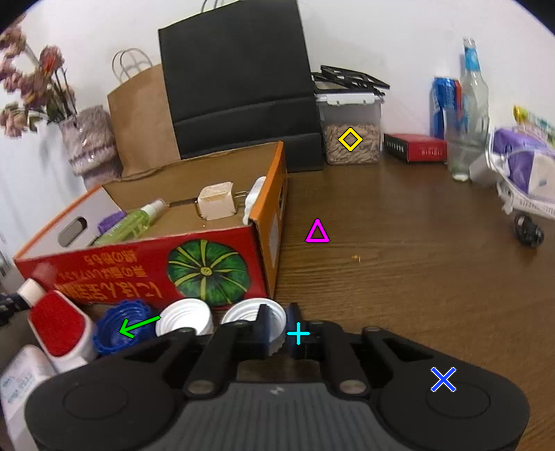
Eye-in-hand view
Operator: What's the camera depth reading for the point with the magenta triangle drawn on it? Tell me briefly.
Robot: Depth: 26.0 centimeters.
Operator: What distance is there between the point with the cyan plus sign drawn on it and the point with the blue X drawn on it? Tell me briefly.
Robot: Roughly 6.0 centimeters.
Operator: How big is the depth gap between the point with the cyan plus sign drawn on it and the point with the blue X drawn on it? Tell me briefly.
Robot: About 4.8 centimeters.
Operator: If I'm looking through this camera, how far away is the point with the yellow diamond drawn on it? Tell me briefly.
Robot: Approximately 39.2 centimeters.
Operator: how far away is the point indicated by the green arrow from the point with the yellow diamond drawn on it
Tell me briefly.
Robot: Roughly 41.3 centimeters.
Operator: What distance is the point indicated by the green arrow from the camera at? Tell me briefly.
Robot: Around 15.8 centimeters.
